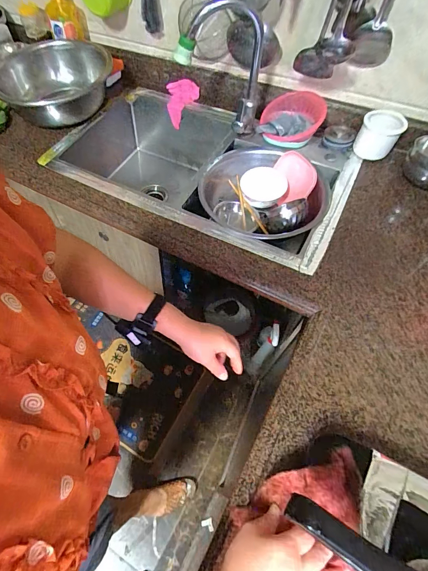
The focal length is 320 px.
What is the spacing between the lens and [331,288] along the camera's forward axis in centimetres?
74.5

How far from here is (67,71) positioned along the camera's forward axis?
40.26 inches

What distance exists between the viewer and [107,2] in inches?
35.54

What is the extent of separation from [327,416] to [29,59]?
4.374ft

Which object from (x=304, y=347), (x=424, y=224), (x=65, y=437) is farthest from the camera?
(x=424, y=224)

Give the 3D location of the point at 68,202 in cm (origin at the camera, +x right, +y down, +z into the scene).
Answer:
(-42.1, -23.5, 85.4)

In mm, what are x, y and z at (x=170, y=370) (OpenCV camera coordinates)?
(-206, 373, 1383)

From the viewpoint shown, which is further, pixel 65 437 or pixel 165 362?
pixel 165 362

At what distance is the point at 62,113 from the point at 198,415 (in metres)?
1.190

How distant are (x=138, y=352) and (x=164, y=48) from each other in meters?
1.144

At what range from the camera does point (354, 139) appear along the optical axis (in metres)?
0.972

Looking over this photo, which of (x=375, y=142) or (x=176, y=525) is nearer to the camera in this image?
(x=375, y=142)

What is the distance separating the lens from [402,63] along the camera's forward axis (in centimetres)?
88.5

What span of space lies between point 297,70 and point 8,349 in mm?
1031

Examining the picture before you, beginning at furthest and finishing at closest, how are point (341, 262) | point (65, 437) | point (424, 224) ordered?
point (424, 224) → point (341, 262) → point (65, 437)

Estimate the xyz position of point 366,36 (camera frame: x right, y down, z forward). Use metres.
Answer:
(0.347, -0.587, 0.835)

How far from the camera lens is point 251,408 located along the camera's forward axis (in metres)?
1.306

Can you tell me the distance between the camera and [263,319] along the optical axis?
4.477ft

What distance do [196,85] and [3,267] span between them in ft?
3.377

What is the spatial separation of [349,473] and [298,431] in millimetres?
122

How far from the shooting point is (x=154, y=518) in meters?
1.137

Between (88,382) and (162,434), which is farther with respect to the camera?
(162,434)

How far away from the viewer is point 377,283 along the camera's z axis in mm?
758
